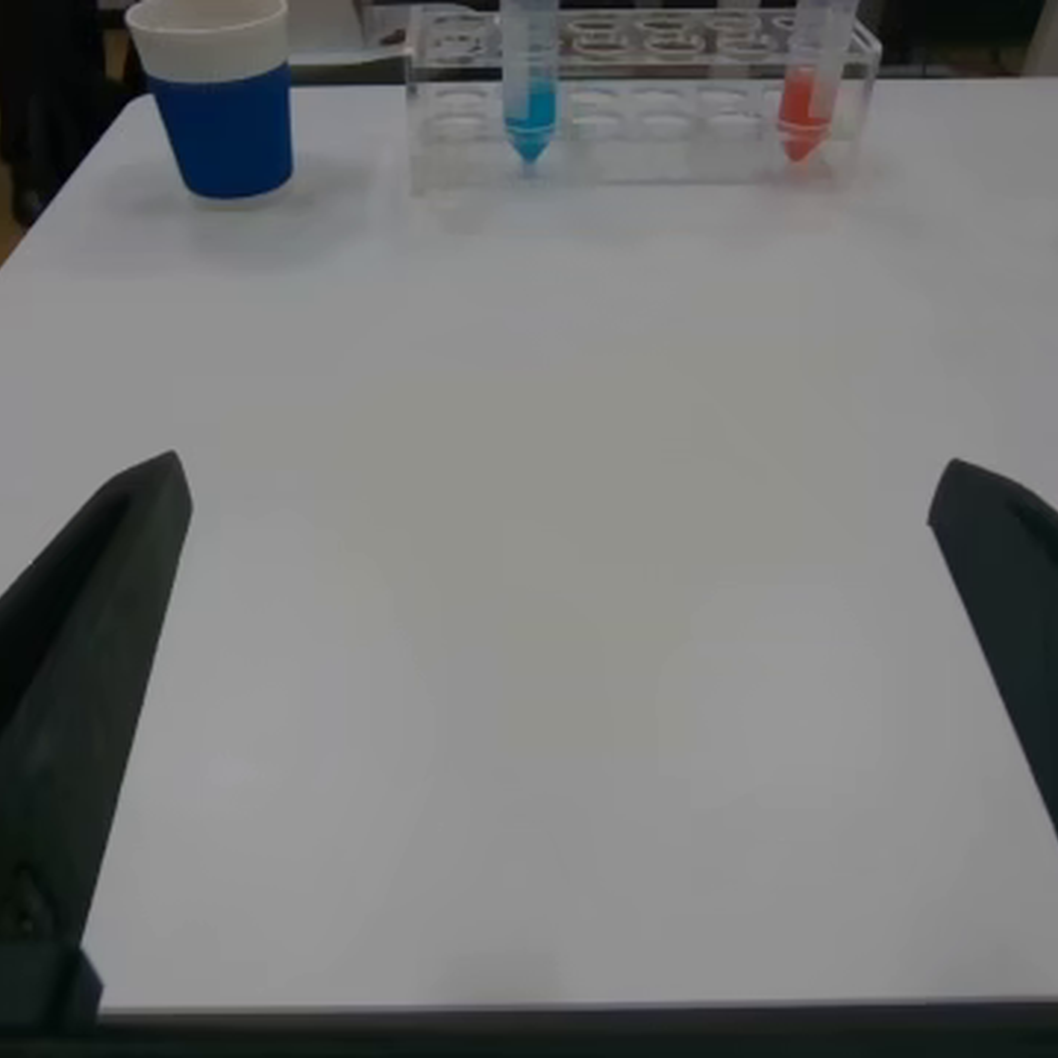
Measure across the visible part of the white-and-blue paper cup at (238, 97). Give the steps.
Real size ≈ 6.4 cm
Opposite edges: (157, 101), (289, 96)
Size in the image = √((289 − 157)² + (101 − 96)²) = 132 px
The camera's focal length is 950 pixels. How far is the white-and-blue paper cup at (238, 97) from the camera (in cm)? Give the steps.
Depth = focal length × real size ÷ size in the image = 950 × 6.4 ÷ 132 = 46.1 cm
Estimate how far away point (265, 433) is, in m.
0.364
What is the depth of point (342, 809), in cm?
24.8
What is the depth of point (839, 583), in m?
0.304
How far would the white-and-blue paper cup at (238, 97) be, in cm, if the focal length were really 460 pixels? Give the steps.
Depth = focal length × real size ÷ size in the image = 460 × 6.4 ÷ 132 = 22.3 cm
